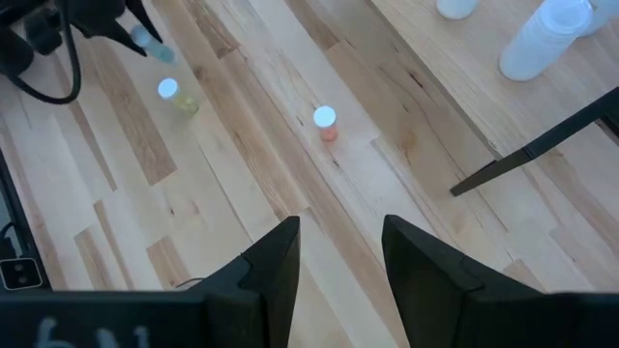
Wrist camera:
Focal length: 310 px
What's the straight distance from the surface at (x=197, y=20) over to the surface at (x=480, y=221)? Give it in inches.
19.7 in.
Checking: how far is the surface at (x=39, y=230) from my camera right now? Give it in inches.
17.8 in.
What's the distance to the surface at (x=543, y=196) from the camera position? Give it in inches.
14.7 in.
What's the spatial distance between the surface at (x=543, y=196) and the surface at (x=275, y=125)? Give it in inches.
13.7 in.
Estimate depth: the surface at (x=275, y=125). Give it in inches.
17.3 in.
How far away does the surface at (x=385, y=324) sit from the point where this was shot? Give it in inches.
14.5 in.
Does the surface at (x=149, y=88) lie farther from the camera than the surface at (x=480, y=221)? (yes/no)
Yes.
